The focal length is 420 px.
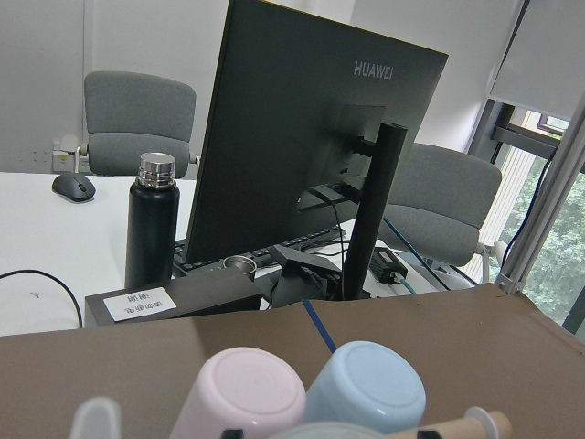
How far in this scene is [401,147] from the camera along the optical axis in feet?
1.968

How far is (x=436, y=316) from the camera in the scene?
1.962ft

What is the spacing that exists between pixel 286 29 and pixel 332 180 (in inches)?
10.16

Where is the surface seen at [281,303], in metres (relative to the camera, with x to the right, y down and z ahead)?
(-0.020, 0.133, 0.662)

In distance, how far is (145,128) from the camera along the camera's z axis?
1.816 metres

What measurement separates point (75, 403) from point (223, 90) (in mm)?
323

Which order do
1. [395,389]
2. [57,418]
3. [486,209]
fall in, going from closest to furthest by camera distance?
[395,389], [57,418], [486,209]

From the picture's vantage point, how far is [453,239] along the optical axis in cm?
160.5

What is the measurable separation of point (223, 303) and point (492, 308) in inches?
16.10

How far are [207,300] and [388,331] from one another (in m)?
0.246

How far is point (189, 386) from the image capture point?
0.403m

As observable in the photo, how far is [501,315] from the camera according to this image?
63.7cm

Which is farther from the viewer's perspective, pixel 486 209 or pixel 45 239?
pixel 486 209

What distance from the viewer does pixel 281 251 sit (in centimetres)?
74.9

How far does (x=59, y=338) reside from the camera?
0.423 meters

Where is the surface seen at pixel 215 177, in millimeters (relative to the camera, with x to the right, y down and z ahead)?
(-91, -47, 491)

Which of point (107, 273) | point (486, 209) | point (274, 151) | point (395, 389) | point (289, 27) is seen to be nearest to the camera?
point (395, 389)

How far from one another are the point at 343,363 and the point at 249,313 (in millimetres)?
295

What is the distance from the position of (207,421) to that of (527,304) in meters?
0.646

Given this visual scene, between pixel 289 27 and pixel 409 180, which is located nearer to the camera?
pixel 289 27

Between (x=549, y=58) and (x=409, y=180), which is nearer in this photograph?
(x=409, y=180)

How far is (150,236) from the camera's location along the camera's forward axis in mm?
614

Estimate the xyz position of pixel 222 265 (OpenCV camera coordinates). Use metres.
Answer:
(-0.122, 0.082, 0.726)
